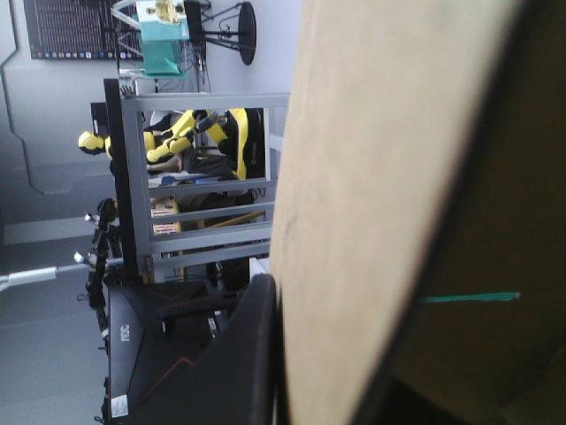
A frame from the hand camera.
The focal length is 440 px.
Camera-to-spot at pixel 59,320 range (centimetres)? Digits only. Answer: 338
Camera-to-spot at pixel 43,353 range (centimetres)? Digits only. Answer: 308
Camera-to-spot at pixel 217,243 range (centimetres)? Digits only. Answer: 185
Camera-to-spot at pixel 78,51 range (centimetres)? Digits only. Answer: 420
